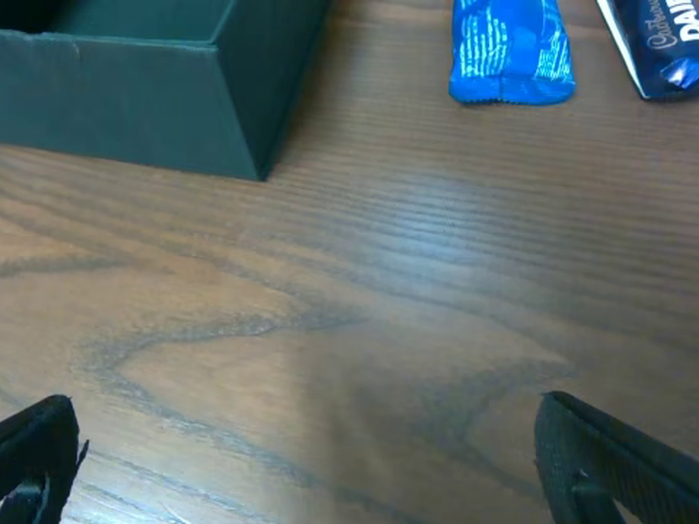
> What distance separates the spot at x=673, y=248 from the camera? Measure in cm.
20.6
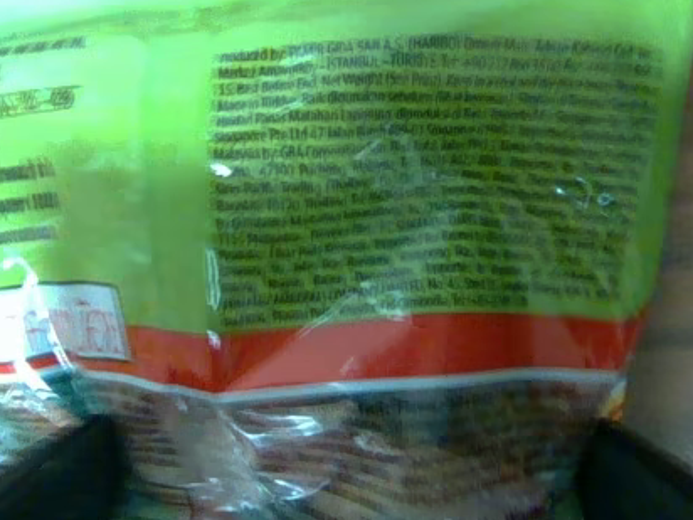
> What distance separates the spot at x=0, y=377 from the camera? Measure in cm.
8.9
